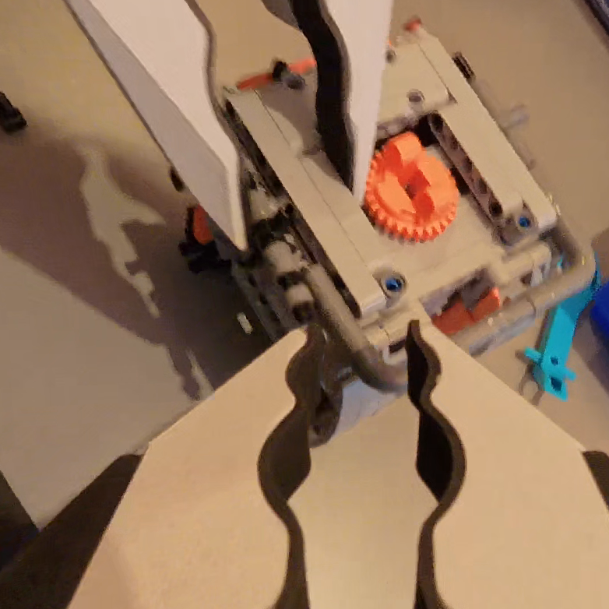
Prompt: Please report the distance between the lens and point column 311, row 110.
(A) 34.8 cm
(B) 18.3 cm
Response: B

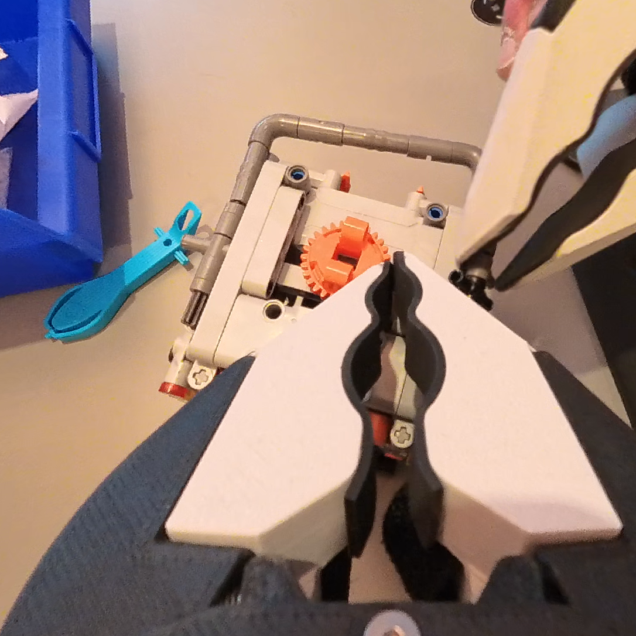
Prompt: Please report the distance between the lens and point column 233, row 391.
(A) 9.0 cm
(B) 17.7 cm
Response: A

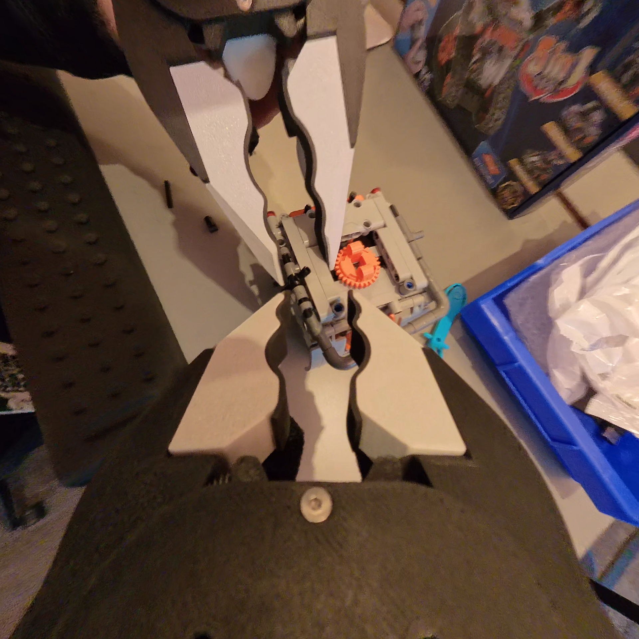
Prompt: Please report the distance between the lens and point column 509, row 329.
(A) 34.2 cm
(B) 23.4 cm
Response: B

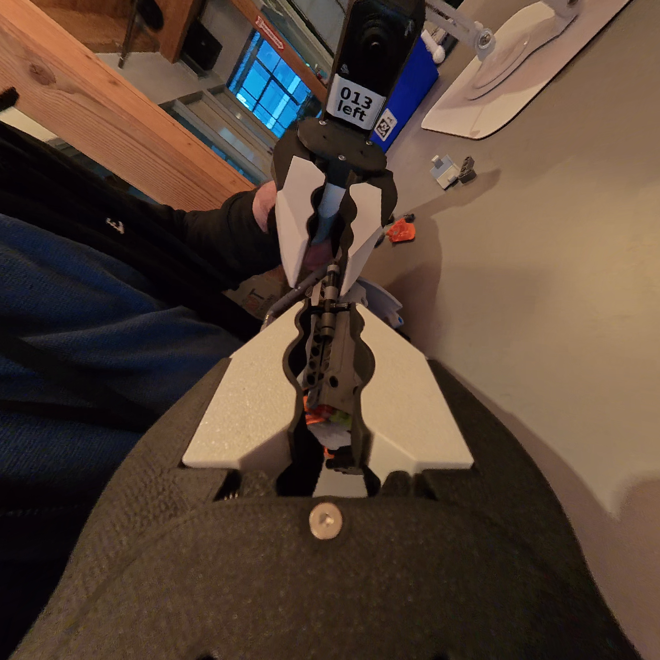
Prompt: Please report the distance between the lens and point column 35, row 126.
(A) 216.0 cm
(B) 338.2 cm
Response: A

